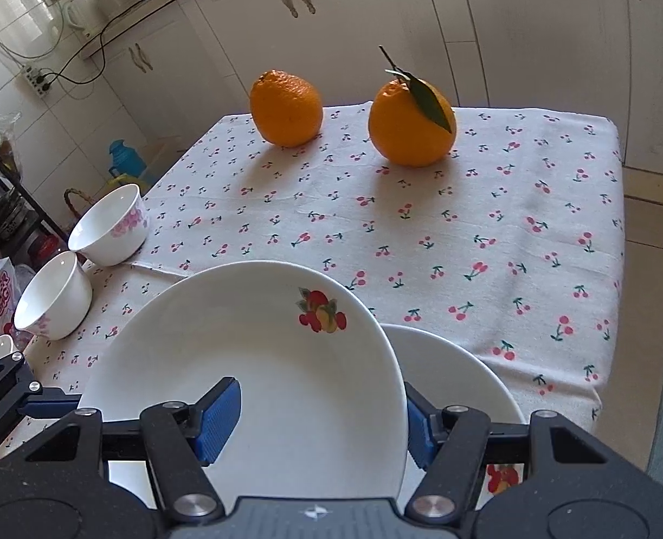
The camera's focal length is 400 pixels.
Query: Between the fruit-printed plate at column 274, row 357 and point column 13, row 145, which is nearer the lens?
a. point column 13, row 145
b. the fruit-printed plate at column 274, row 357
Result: b
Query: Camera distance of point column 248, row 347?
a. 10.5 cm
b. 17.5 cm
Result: b
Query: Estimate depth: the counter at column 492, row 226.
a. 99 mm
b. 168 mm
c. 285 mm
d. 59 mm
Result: c
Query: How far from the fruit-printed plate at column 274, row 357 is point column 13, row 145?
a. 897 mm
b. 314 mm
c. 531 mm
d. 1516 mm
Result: d
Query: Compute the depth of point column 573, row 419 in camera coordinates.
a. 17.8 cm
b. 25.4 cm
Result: a
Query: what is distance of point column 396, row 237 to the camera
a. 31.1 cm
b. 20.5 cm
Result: a
